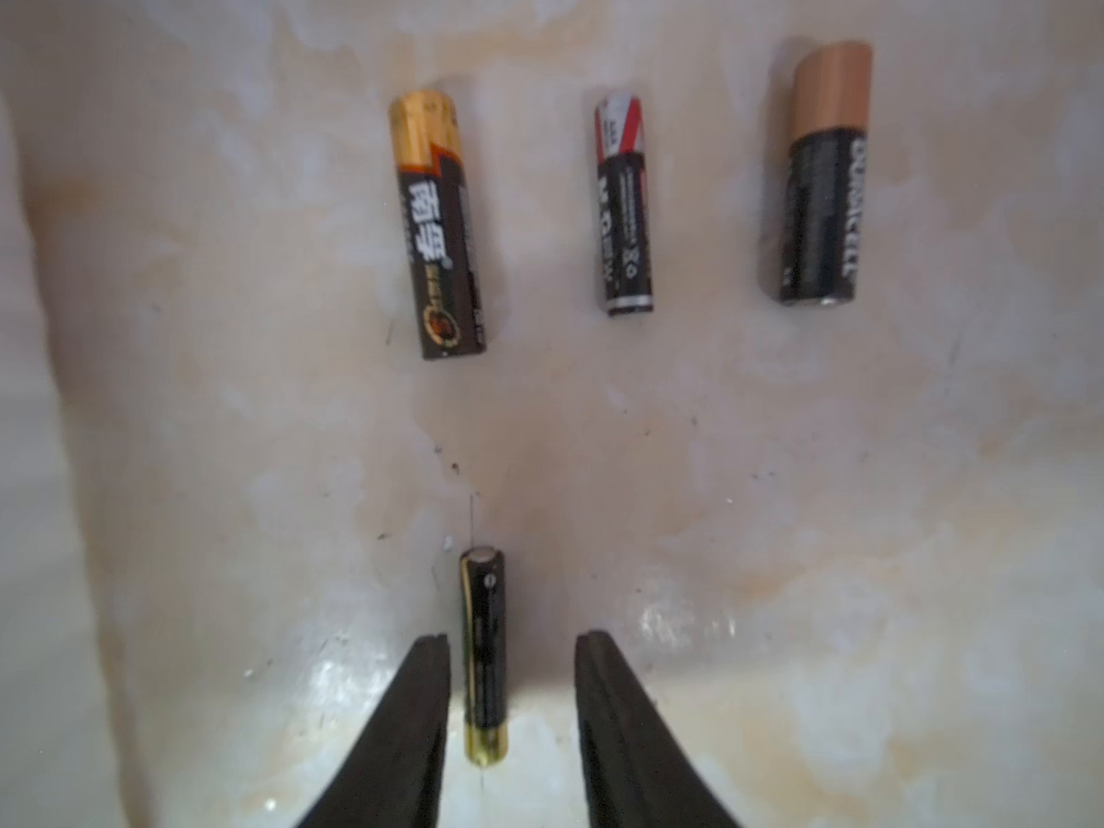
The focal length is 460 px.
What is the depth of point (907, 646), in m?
0.115
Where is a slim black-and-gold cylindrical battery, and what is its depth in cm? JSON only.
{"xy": [481, 562], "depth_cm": 10.4}
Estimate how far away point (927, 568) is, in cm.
11.4
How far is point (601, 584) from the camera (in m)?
0.112
